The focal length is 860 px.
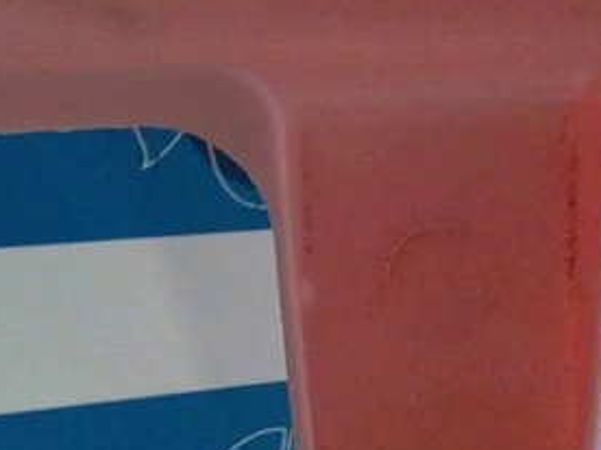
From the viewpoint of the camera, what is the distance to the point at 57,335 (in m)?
0.605

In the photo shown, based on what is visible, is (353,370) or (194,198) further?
(194,198)

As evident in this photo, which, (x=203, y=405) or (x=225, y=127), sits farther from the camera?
(x=203, y=405)

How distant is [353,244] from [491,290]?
0.011m

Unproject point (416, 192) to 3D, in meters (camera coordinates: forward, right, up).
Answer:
(0.064, 0.009, 0.002)

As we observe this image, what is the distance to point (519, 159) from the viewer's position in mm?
63

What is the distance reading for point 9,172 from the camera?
2.031 ft

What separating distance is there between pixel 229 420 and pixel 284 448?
0.044m

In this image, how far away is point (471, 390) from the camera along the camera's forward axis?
67 millimetres

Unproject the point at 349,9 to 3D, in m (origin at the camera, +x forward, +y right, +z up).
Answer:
(0.093, 0.005, 0.023)

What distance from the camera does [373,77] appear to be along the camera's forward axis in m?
0.065

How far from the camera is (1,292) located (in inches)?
23.82

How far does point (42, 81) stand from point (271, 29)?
0.117 ft

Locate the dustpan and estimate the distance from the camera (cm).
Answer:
[443, 5], 9.1 cm

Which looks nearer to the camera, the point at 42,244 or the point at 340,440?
the point at 340,440

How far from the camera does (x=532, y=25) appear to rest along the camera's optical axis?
0.296ft

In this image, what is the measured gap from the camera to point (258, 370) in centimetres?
62.0
